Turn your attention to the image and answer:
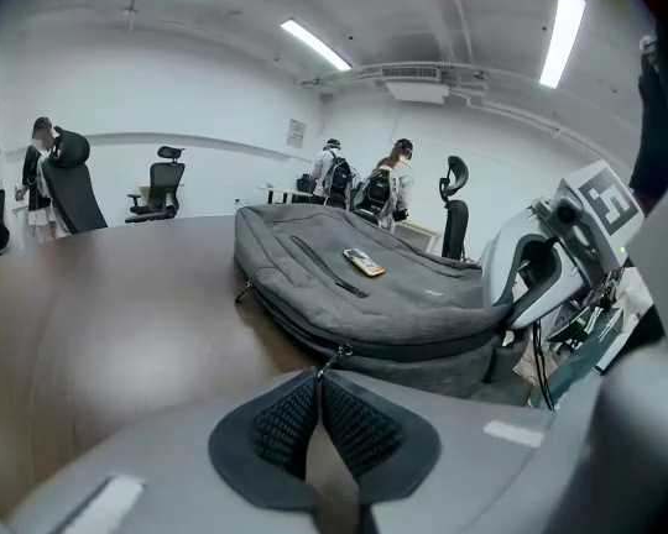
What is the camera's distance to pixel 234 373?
123mm

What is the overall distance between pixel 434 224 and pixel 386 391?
3330 millimetres

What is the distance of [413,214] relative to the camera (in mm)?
3050

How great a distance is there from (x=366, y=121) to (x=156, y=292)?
13.854ft

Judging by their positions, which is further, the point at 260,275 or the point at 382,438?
the point at 260,275

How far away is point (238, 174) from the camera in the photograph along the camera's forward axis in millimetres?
2887

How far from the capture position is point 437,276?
0.310 m

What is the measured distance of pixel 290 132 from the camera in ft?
10.690

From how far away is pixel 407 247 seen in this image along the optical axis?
399mm

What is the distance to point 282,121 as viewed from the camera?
9.882 ft

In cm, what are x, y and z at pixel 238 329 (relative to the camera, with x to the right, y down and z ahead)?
(-9.6, 6.2, 16.6)

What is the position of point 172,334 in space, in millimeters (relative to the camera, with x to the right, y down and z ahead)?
(-152, 62, 132)

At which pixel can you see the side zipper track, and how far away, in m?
[290,323], 0.166 m

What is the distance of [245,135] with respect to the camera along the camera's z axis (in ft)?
8.612

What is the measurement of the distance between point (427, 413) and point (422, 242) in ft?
8.889

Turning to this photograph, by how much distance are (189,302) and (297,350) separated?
0.458 ft

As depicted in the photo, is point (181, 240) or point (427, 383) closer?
point (427, 383)

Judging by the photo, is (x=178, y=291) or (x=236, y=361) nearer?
(x=236, y=361)
